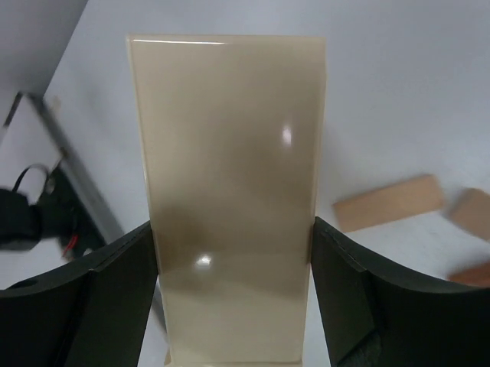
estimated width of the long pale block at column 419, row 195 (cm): 2.9
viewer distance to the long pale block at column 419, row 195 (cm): 25.0
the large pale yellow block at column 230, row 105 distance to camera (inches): 4.5
